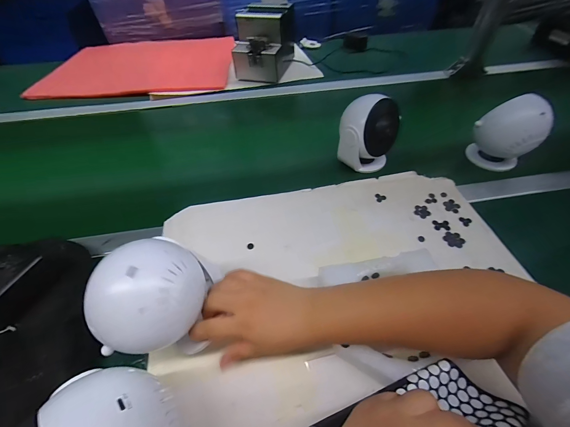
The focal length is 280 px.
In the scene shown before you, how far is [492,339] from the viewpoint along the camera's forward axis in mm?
240

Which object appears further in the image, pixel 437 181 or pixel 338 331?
pixel 437 181

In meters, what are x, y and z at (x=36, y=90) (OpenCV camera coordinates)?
(-0.689, -0.341, 0.769)

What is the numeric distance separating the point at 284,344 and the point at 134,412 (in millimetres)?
130

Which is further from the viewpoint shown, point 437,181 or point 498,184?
point 498,184

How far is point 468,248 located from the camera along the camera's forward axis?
403 millimetres

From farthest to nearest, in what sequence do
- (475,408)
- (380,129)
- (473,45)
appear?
(473,45) > (380,129) > (475,408)

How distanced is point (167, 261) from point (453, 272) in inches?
10.97

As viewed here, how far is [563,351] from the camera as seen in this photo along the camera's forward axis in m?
0.198

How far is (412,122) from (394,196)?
0.911m

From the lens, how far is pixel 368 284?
0.289 meters

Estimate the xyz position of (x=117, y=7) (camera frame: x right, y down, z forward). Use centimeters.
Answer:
(-56.2, -69.5, 93.3)

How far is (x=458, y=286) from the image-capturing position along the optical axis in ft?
0.855

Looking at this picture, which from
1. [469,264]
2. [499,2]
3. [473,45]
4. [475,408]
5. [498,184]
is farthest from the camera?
[473,45]

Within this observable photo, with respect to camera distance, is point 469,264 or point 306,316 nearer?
point 306,316

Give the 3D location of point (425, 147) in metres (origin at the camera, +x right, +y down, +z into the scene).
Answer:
(0.604, -0.285, 1.195)

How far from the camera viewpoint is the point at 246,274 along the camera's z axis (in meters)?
0.309

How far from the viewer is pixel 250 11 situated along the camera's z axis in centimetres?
73.7

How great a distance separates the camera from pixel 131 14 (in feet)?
3.119

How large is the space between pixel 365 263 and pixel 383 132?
249 millimetres

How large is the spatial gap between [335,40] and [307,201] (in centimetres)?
76.3

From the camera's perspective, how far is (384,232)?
444 mm

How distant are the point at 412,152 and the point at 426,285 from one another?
45.20 inches
